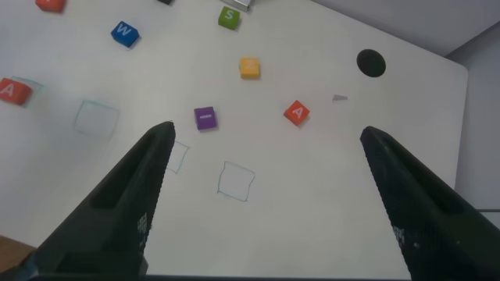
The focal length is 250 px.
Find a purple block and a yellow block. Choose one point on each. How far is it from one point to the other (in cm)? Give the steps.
Purple block: at (204, 113), depth ≈ 38.8 cm
Yellow block: at (248, 62), depth ≈ 41.9 cm
Gap in the image plane ≈ 11.1 cm
Depth gap = 41.9 - 38.8 = 3.1 cm
Straight-line distance = √(gap in the image plane² + depth gap²) = √(11.1² + 3.1²) = 11.5 cm
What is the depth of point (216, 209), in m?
0.373
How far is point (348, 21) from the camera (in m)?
0.490
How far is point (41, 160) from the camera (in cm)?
35.3
